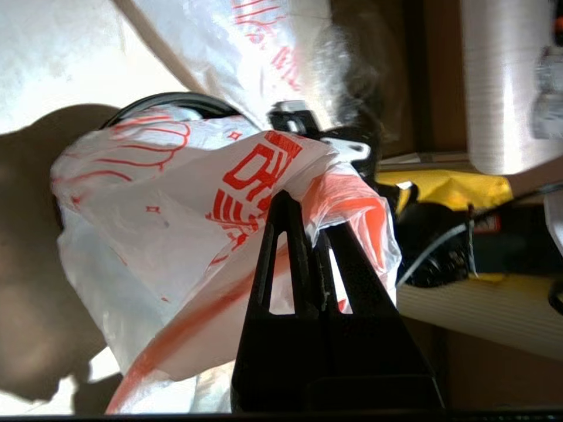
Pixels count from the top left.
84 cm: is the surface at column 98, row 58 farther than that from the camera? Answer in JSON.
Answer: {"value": false}
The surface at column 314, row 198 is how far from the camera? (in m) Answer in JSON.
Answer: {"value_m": 0.133}
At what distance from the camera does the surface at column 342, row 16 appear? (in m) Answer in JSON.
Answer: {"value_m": 0.924}
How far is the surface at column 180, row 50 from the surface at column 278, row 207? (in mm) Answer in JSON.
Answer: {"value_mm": 552}
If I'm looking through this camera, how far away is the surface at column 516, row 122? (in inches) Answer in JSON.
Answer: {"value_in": 25.1}
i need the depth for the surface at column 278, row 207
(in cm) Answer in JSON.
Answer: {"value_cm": 13.4}
